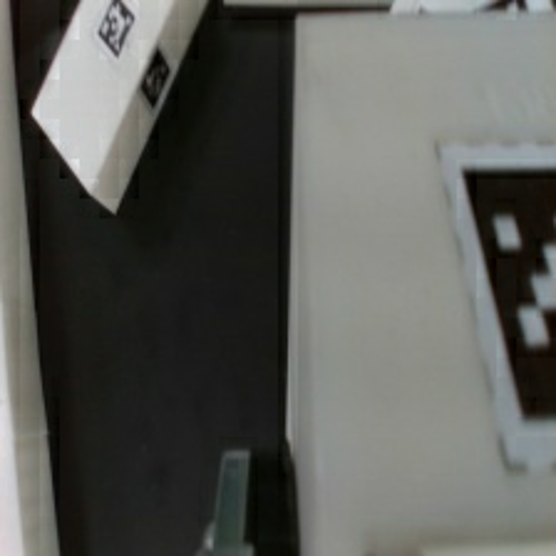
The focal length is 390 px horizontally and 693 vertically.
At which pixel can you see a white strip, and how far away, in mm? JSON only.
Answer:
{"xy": [13, 323], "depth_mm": 264}

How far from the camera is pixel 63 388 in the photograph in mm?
276

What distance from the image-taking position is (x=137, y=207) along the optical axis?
280mm

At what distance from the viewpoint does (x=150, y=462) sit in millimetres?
262

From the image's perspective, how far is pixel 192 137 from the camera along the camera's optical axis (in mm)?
279

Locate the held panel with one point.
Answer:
(373, 274)

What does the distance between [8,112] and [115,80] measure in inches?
3.69

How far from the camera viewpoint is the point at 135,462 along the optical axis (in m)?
0.264

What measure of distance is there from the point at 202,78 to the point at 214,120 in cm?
2.1

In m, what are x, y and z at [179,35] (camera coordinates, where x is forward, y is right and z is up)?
(0.274, -0.071, 0.093)

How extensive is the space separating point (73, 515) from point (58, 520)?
0.011 meters

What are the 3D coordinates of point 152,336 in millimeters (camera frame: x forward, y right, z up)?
(270, -89, -24)

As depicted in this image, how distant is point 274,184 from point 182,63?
87 mm

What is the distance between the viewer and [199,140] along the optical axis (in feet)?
0.910

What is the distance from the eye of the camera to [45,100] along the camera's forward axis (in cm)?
26.2

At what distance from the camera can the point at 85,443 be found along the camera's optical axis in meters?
0.270
